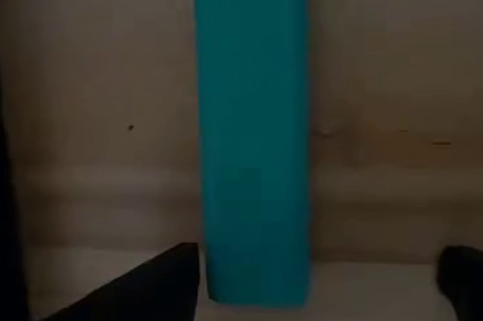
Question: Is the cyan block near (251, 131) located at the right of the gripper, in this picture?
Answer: No

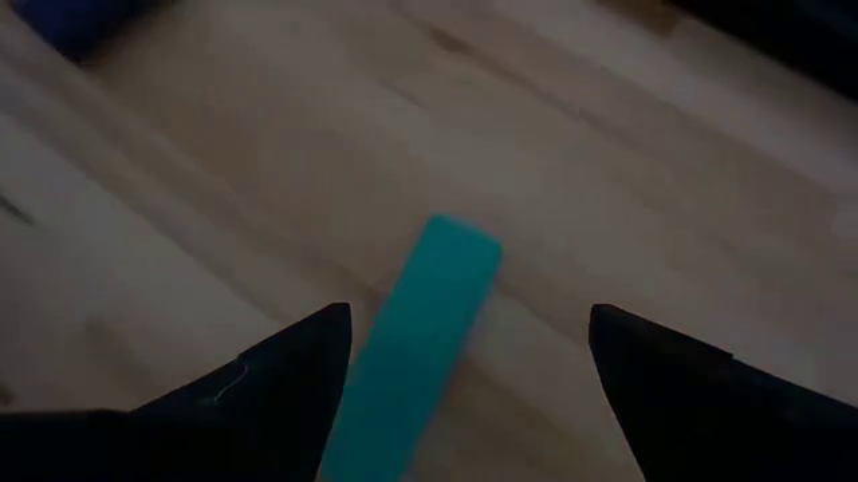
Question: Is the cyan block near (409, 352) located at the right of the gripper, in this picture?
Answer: No

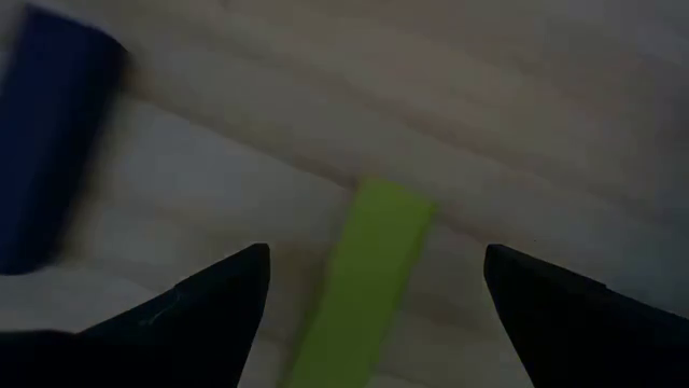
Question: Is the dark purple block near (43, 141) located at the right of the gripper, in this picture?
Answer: No

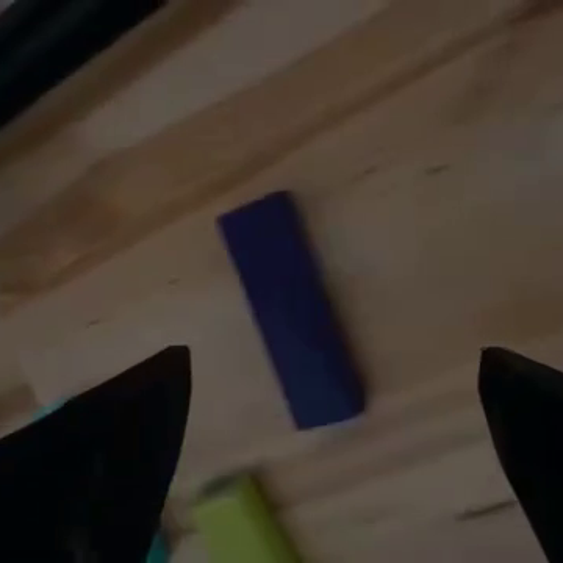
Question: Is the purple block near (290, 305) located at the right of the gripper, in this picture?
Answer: No

